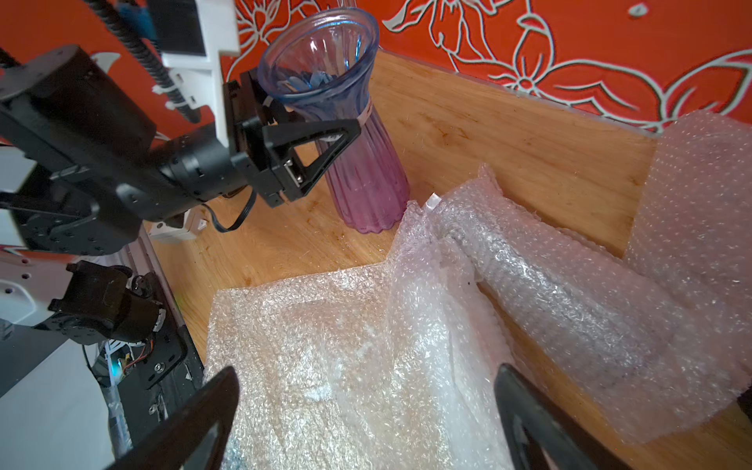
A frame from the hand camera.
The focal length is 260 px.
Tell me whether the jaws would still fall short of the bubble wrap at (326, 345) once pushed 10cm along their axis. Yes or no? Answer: Yes.
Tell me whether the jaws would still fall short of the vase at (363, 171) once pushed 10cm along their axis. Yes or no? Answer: Yes.
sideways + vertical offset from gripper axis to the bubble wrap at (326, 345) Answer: 2.4in left / 8.3in down.
